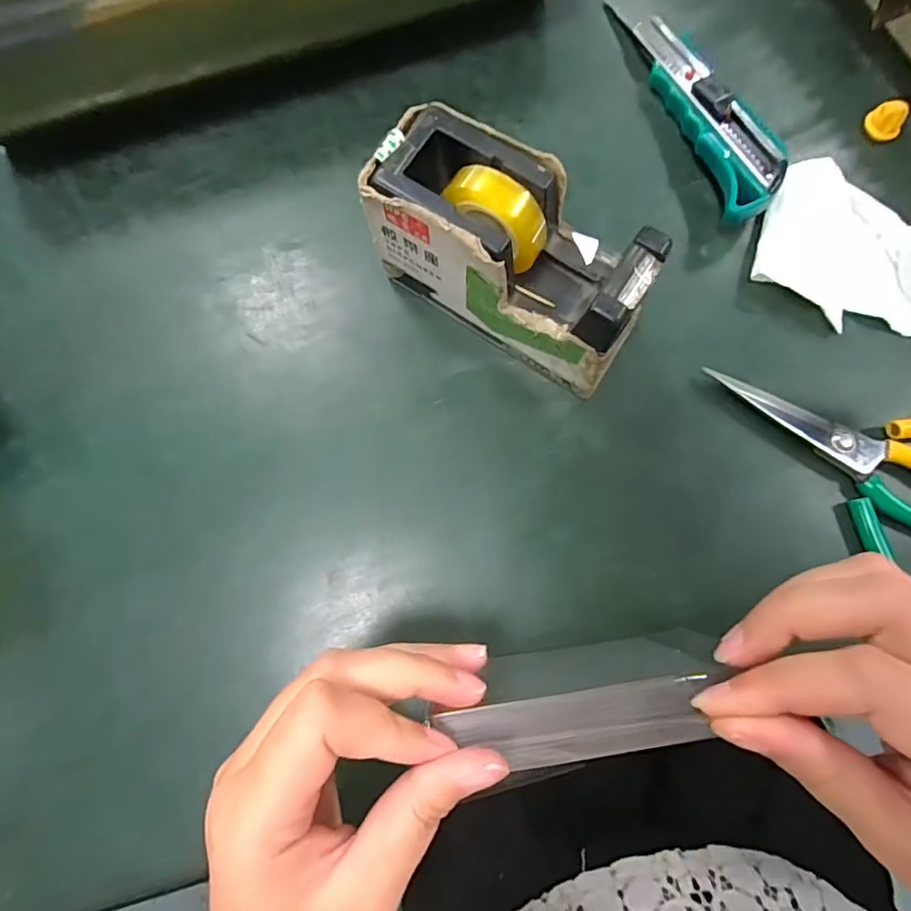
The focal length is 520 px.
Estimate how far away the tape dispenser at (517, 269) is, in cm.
25.4
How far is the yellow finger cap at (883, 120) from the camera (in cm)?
31.0
